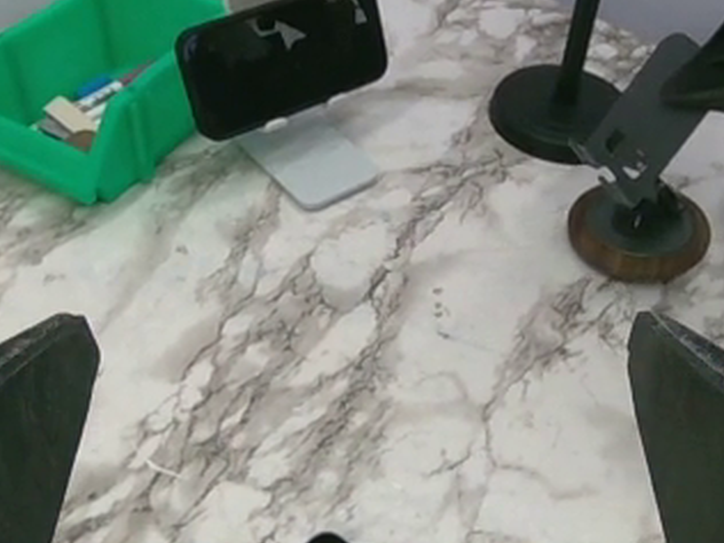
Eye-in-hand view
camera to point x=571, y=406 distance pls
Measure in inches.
About 20.3 inches
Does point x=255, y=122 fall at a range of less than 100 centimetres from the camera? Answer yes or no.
Yes
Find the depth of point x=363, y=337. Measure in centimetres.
About 54.2 centimetres
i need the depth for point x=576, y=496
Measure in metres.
About 0.475 metres
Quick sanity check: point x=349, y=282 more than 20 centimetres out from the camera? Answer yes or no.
Yes
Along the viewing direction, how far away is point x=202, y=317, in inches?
About 21.6 inches
